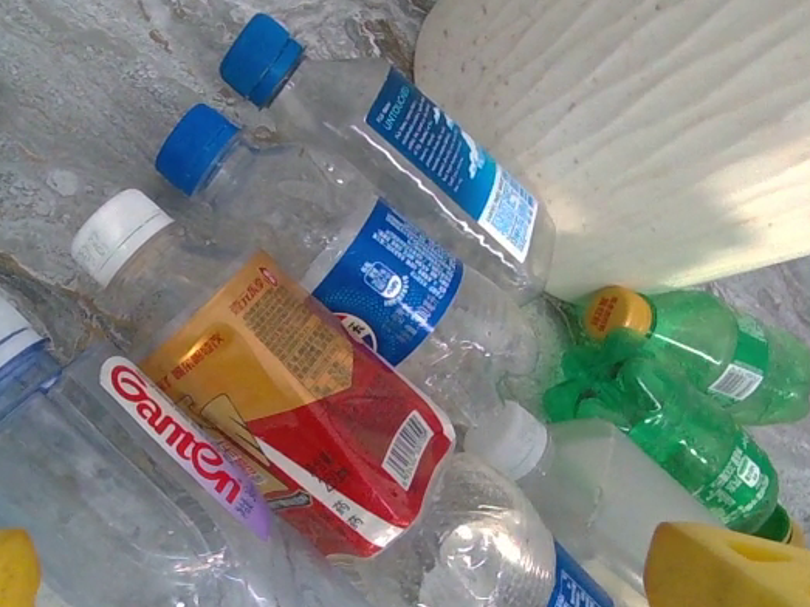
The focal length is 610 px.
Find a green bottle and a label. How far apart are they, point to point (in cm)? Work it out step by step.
Green bottle: at (620, 384), depth ≈ 27.2 cm
Label: at (406, 118), depth ≈ 23.4 cm
Gap across the image ≈ 14.7 cm
Depth gap = 27.2 - 23.4 = 3.8 cm
Straight-line distance = √(gap across the image² + depth gap²) = √(14.7² + 3.8²) = 15.2 cm
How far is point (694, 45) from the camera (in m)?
0.204
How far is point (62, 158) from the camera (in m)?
0.218
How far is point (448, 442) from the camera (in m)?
0.198
